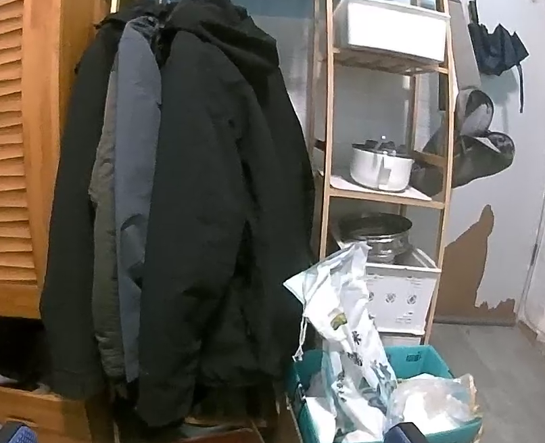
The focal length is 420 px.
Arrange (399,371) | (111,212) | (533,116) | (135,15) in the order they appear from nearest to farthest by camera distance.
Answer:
(111,212) → (135,15) → (399,371) → (533,116)

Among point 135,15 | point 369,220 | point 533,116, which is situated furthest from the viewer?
point 533,116

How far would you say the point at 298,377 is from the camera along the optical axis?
2.481 feet

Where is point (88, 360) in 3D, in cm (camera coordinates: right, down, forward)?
(-33.1, 24.4, 66.4)

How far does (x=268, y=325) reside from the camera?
2.371 feet

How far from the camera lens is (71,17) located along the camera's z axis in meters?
0.642

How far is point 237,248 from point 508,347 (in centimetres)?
163.8

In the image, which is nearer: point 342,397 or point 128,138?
point 128,138

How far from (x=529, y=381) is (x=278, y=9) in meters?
1.642

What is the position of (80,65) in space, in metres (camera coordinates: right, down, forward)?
(-0.332, -0.299, 0.663)

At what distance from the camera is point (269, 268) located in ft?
2.332

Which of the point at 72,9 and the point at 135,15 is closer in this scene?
the point at 72,9

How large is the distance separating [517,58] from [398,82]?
2.471 ft

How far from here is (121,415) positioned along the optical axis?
3.018 ft

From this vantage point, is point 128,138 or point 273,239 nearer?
point 128,138

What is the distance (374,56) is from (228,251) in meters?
0.566

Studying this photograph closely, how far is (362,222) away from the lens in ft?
3.563

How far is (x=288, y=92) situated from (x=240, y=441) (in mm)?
907

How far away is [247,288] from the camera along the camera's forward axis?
0.741m

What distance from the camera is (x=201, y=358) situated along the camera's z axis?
76.9 centimetres

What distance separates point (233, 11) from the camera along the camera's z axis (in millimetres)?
715

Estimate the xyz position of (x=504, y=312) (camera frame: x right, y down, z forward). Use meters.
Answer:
(1.215, 0.399, 1.878)

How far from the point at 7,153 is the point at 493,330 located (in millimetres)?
2095
